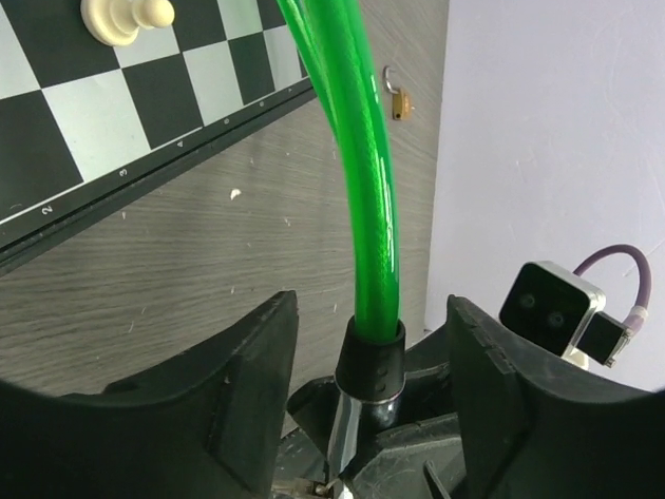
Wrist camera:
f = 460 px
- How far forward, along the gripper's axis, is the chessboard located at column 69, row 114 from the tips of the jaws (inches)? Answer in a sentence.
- The along-axis distance from the fingertips to the chessboard works out to 2.5 inches.
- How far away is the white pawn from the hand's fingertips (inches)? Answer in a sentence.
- The white pawn lies roughly 5.6 inches from the fingertips.
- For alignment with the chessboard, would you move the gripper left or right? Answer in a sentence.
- To line up with the chessboard, the gripper must shift left.
